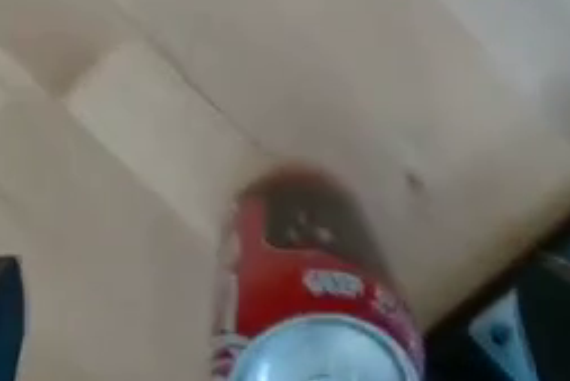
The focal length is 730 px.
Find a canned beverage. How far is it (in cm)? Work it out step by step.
Pixel: (314, 337)
Edges: (217, 320), (417, 331)
Size in pixels = sqrt((417 - 217)^2 + (331 - 320)^2) = 200 px
True size: about 5.7 cm
Depth = focal length * true size / size in pixels = 730 * 5.7 / 200 = 20.8 cm
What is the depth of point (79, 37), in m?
0.301
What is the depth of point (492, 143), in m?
0.306
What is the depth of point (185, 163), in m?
0.315
